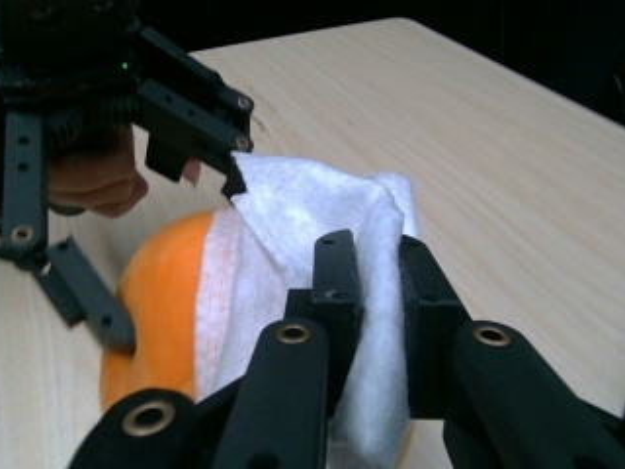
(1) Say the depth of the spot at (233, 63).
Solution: 51cm.
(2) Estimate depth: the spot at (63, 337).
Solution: 24cm.
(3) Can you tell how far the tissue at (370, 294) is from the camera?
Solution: 9cm.
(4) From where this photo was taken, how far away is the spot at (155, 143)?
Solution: 19cm.
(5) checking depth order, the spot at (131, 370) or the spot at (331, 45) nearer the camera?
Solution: The spot at (131, 370).
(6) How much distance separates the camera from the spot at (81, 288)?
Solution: 13cm.
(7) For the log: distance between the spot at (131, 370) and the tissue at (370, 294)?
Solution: 7cm.
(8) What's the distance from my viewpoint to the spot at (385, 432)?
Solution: 7cm.
